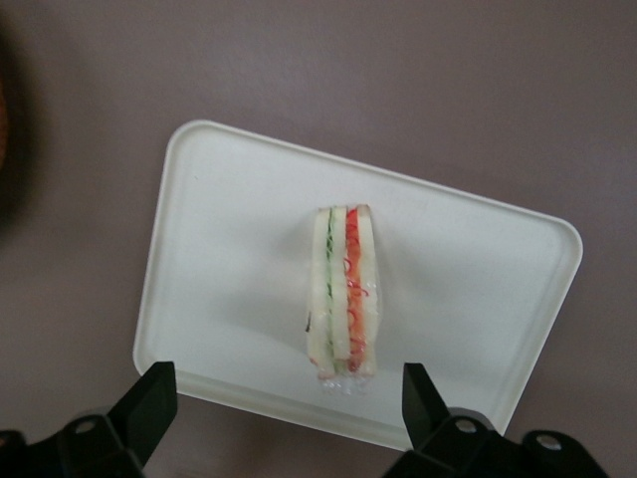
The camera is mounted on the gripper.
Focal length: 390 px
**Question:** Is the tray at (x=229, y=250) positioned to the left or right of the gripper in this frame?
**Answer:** left

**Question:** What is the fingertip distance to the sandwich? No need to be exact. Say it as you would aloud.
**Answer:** fourteen centimetres

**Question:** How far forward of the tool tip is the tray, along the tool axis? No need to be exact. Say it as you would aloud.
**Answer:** twenty centimetres

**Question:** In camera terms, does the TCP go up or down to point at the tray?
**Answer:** up

